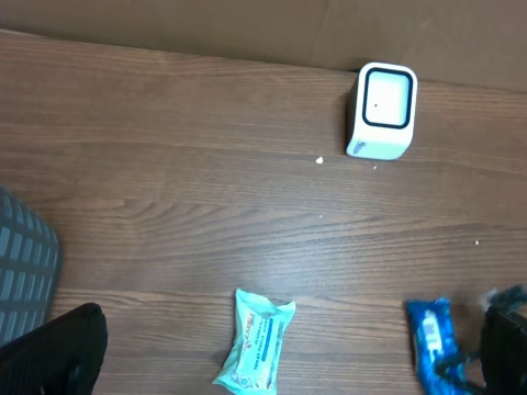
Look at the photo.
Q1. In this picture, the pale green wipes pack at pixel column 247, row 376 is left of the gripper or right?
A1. left

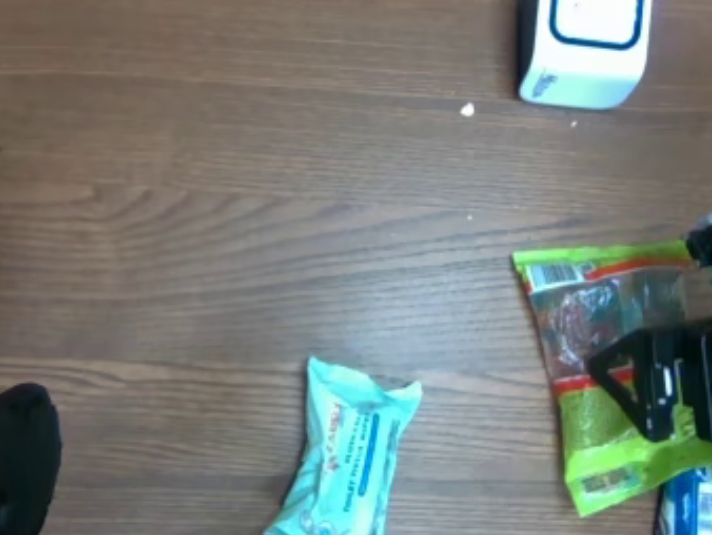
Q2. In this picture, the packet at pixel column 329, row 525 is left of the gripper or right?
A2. left

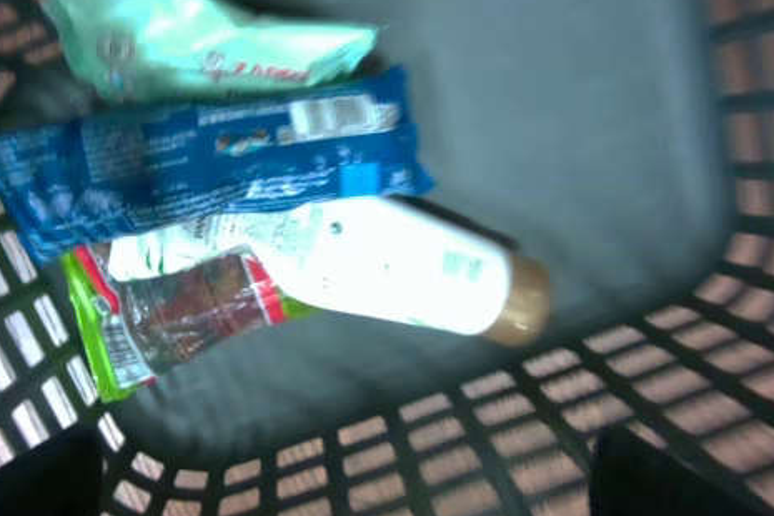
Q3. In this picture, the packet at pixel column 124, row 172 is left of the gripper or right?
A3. left

